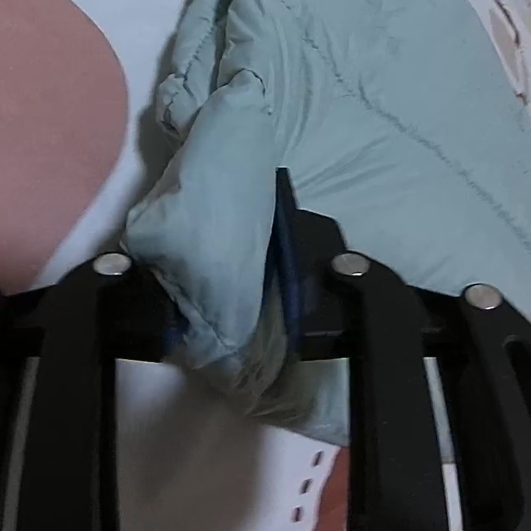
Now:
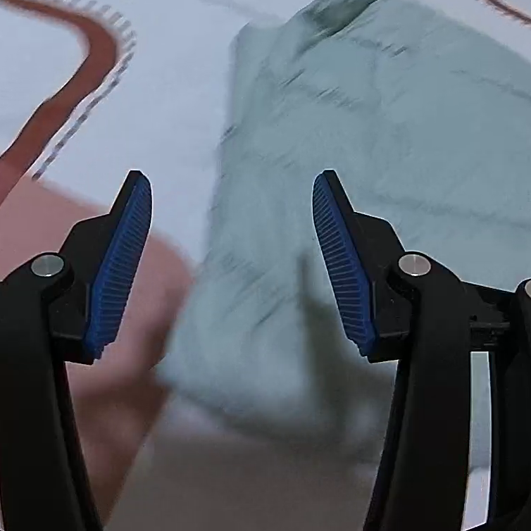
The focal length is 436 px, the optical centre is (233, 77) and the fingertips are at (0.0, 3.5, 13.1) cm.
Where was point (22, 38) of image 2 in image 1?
out of view
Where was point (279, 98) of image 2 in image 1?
out of view
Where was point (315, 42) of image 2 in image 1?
out of view
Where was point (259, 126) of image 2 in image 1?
out of view
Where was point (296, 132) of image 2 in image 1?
out of view
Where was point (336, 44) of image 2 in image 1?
out of view
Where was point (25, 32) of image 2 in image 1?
out of view
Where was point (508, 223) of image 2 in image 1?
[476, 188]
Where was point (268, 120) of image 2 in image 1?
out of view
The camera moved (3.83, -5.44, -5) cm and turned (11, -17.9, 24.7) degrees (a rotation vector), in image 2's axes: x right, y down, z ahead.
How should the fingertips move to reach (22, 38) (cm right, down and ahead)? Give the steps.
Same point in image 1: out of view, so can't triangulate
Estimated depth ≈ 27.6 cm
Right of the camera ≈ -14.7 cm
Down from the camera ≈ -2.7 cm
From the fingertips = (right, down, depth) − fingertips = (-14.7, -2.7, 27.6) − (0.0, 3.5, 13.1) = (-14.7, -6.2, 14.5) cm
Between the fingers? no
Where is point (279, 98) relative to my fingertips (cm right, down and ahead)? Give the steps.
Same point in image 1: out of view, so can't triangulate
Estimated depth ≈ 22.9 cm
Right of the camera = (x − centre x) × depth ÷ focal length = (279 − 233) × 22.9 ÷ 436 = 2.4 cm
Down from the camera = (y − centre y) × depth ÷ focal length = (98 − 77) × 22.9 ÷ 436 = 1.1 cm
From the fingertips = (right, down, depth) − fingertips = (2.4, 1.1, 22.9) − (0.0, 3.5, 13.1) = (2.4, -2.4, 9.8) cm
Between the fingers? no
